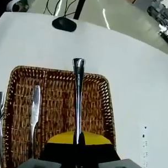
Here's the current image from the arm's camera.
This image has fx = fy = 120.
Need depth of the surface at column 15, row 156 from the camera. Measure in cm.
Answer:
Approximately 19.6 centimetres
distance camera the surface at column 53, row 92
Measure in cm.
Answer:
Approximately 30.2 centimetres
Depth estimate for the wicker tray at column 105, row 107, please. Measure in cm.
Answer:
Approximately 31.3 centimetres
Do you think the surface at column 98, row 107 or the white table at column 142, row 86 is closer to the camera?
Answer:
The surface at column 98, row 107
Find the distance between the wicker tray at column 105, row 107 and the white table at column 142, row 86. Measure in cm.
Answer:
Approximately 22.4 centimetres
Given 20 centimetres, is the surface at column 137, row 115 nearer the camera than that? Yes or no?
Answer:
No
